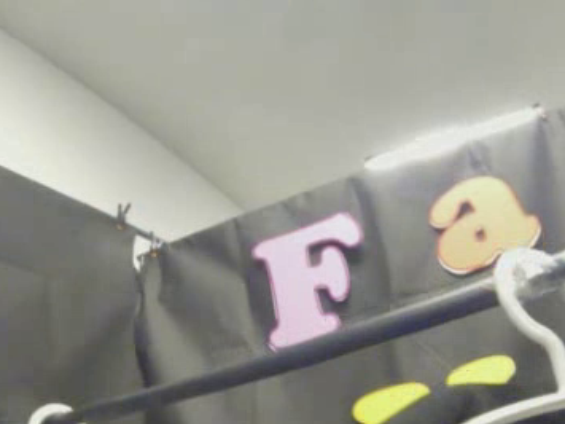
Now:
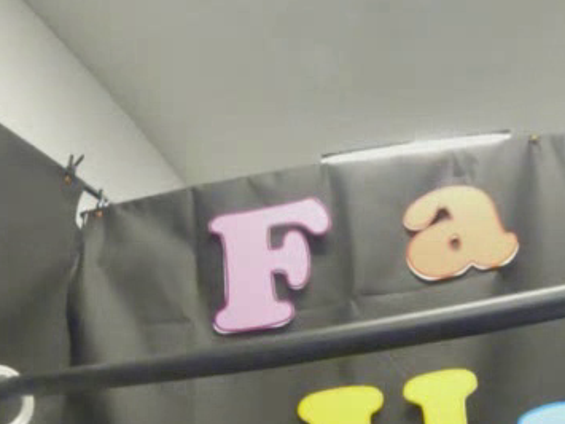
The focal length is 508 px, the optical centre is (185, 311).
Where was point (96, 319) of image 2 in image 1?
[163, 353]
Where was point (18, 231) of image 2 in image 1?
[81, 282]
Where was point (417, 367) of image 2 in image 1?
[456, 358]
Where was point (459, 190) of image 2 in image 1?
[477, 181]
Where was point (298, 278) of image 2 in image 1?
[339, 290]
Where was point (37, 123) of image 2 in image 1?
[85, 179]
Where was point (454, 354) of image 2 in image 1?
[488, 342]
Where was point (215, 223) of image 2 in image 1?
[258, 250]
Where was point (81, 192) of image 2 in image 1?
[135, 237]
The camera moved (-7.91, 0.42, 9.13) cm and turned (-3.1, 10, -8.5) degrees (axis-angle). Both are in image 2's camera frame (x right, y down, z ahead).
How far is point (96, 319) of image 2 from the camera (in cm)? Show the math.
Match in image 1: (163, 353)
Lens distortion: too large to triangulate
Depth by eye ≈ 116.6 cm
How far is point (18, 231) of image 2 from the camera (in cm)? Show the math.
Match in image 1: (81, 282)
Lens distortion: too large to triangulate
Depth by eye ≈ 113.7 cm
